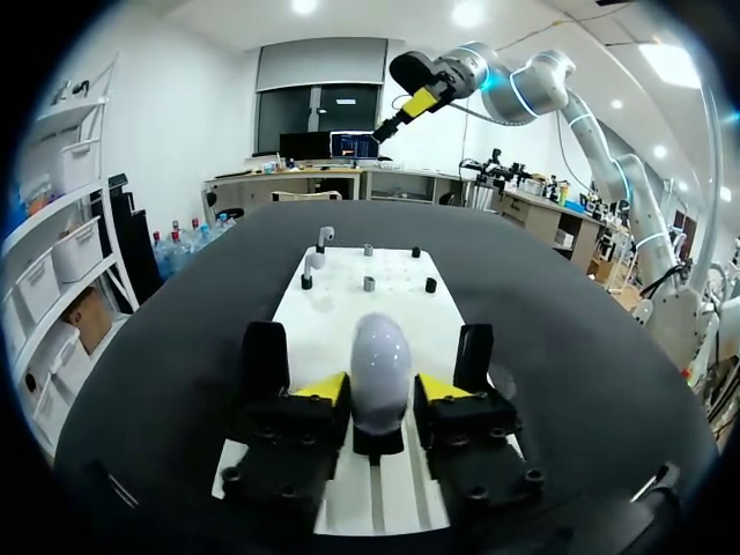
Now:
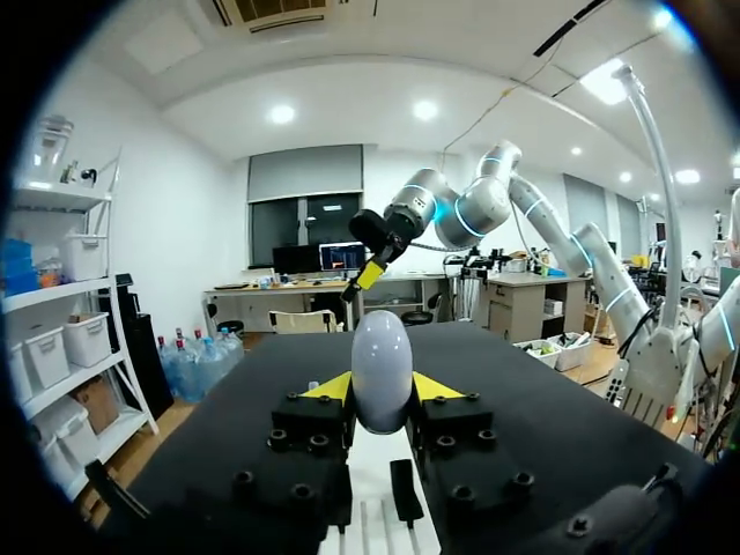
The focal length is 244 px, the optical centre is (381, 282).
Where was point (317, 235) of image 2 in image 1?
[327, 127]
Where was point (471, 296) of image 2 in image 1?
[483, 205]
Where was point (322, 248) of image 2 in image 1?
[333, 134]
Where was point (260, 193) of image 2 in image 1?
[271, 82]
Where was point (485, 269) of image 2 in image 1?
[502, 180]
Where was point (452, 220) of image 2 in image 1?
[505, 91]
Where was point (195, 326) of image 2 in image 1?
[193, 216]
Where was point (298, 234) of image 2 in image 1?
[309, 122]
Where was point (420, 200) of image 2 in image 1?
[473, 61]
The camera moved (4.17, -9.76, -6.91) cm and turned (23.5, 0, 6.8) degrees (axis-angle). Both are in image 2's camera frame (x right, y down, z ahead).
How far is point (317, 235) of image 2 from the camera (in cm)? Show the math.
In image 1: (327, 127)
Lens distortion: too large to triangulate
Depth by eye ≈ 292.2 cm
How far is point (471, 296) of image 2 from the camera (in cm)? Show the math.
In image 1: (483, 205)
Lens distortion: too large to triangulate
Depth by eye ≈ 238.7 cm
